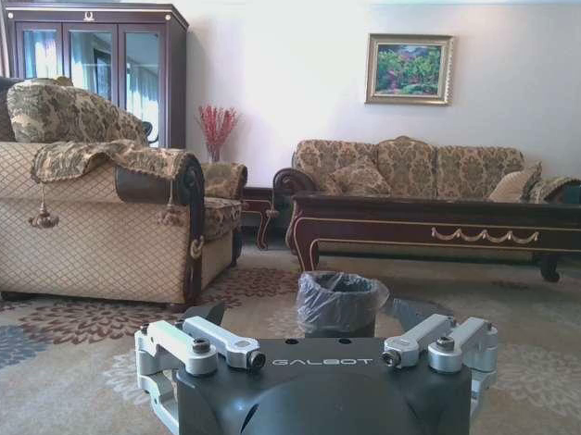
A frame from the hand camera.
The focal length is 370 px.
Q: depth from camera for the table at [438, 228]
Use feet. Number only.
A: 5.2
Q: depth from camera for the bin at [338, 303]
Use feet. Number only.
A: 3.3
Q: depth from camera for the armchair at [105, 209]
Use feet. Number only.
A: 4.8
Q: depth from camera for the surface at [150, 131]
Use feet. Number only.
A: 10.9
